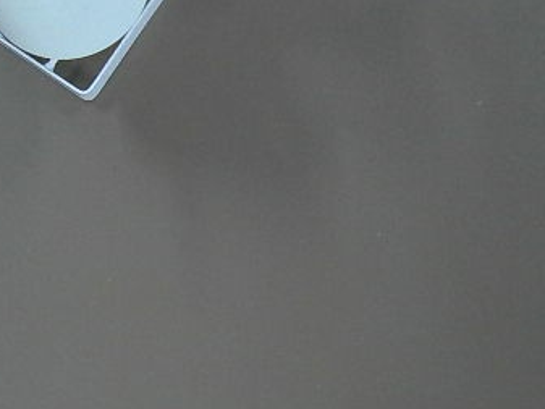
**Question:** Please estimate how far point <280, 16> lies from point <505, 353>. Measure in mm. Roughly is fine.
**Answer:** Somewhere around 223 millimetres.

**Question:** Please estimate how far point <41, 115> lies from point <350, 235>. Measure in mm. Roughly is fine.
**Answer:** Somewhere around 182 millimetres.

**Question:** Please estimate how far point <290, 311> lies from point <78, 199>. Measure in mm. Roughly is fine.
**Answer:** Somewhere around 131 millimetres.

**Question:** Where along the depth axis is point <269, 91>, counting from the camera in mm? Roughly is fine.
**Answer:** Its depth is about 423 millimetres.

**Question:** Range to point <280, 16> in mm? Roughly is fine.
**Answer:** Roughly 428 millimetres from the viewpoint.

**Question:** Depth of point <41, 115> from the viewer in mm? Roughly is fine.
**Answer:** About 414 millimetres.

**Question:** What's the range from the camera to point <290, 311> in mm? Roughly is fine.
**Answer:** The camera is 409 millimetres from point <290, 311>.

